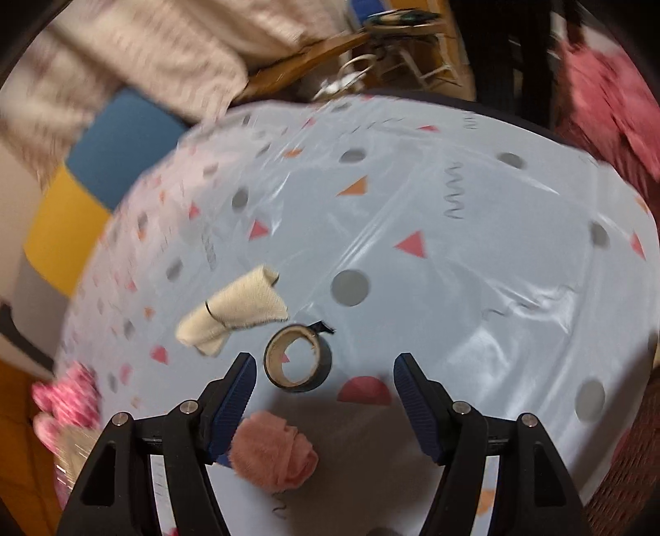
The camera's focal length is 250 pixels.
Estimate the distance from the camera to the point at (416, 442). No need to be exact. The depth is 128 mm.
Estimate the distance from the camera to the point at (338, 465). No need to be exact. The depth is 140 mm.
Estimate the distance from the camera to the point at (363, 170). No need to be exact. The depth is 244 mm.
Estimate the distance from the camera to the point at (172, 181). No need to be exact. The depth is 363 mm.
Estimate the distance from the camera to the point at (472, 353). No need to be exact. The depth is 137 mm.
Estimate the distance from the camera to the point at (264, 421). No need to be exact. The depth is 145 mm.
